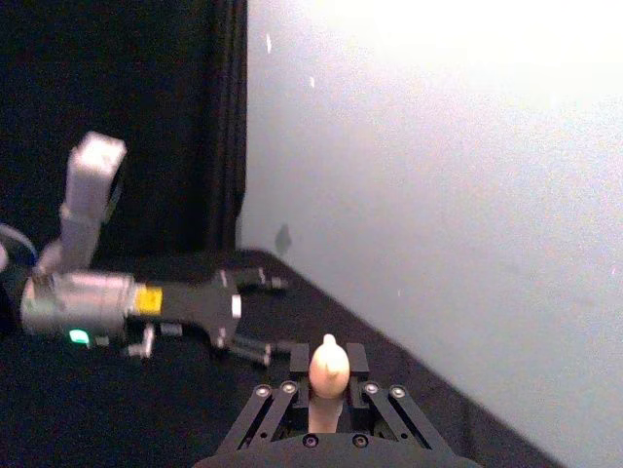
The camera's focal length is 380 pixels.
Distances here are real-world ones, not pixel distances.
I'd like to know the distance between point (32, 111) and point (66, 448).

I'd say 690 millimeters.

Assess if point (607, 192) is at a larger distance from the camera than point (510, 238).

nope

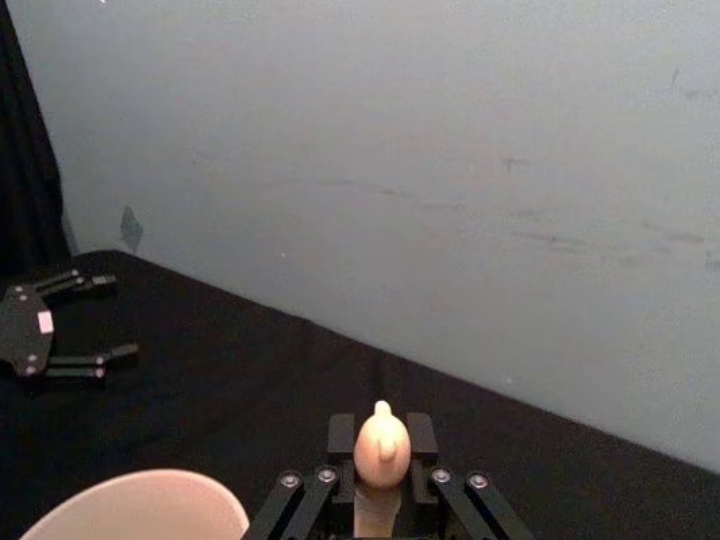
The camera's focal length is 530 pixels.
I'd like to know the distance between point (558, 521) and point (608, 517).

I'd say 35 millimeters.

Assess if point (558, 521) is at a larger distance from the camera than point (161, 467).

nope

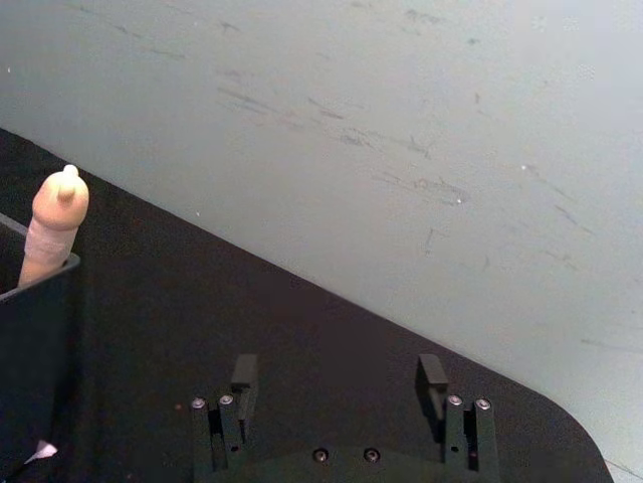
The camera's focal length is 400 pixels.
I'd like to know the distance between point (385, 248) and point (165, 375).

I'd say 244 millimeters.

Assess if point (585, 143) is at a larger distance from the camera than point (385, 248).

nope

